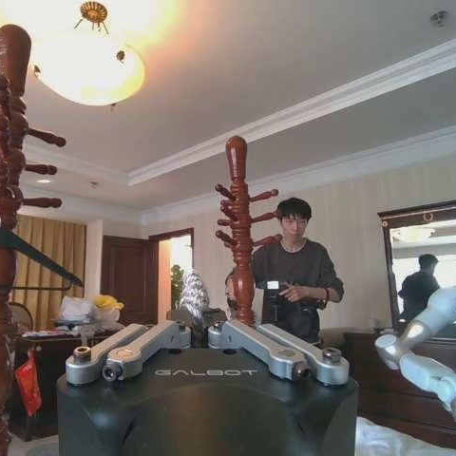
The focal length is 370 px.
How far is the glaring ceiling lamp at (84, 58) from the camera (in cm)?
189.3
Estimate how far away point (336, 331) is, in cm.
301.2
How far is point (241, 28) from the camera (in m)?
2.111
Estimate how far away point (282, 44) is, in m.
2.226
